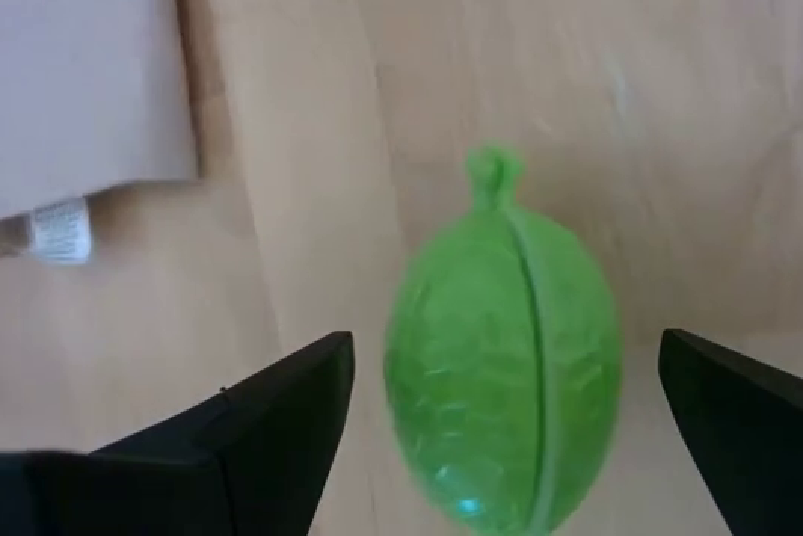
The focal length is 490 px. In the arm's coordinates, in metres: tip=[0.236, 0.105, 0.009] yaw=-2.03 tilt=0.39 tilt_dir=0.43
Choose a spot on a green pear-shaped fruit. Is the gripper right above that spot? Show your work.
Green pear-shaped fruit: at (504, 338)
Going straight down, the gripper lands at: (504, 349)
Error right in the picture ≈ 0.005 m
Error up in the picture ≈ 0.009 m
Picture right, in the arm's axes = (cos(yaw), sin(yaw)) = (cos(-2.03), sin(-2.03)) = (-0.443, -0.896)
Picture up, in the arm's axes = (-sin(yaw), cos(yaw)) = (0.896, -0.443)
Move = error right × picture right + error up × picture up = 0.005 × (-0.443, -0.896) + 0.009 × (0.896, -0.443) = (0.006, -0.008) m
Target = tip + move = (0.236, 0.105) + (0.006, -0.008) = (0.242, 0.097) m
Length of the move = √(0.006² + (-0.008)²) = 0.010 m
Lined up (within 0.02 m)? 0.010 < 0.02, so yes
